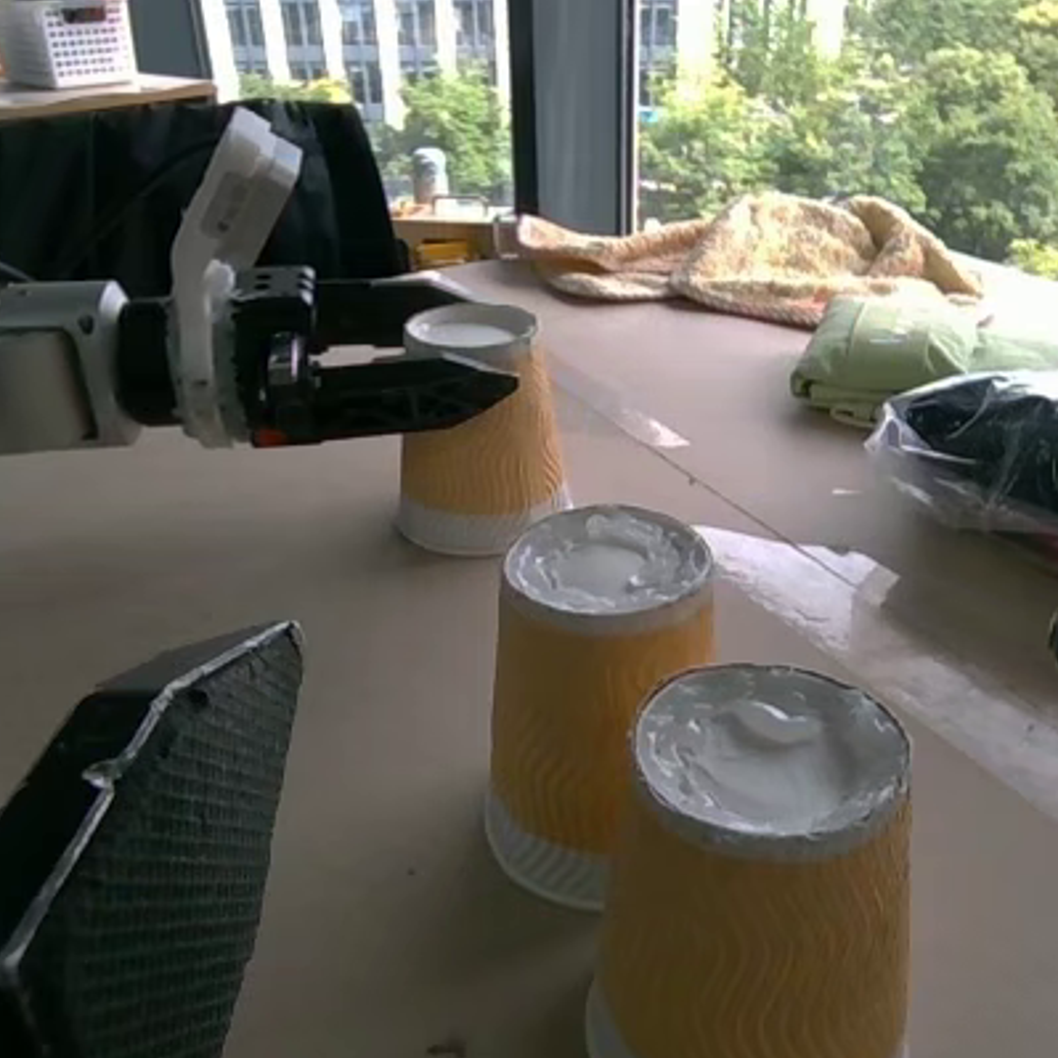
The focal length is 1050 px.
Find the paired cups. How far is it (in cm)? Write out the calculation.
Location: (674, 855)
Edges: (604, 915), (907, 920)
Apparent size = √((907 - 604)² + (920 - 915)²) = 303 px
Actual size ≈ 5.9 cm
Depth = focal length × actual size / apparent size = 1050 × 5.9 / 303 = 20.4 cm
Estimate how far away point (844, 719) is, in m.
0.209
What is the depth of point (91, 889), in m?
0.063
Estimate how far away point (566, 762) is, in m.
0.259
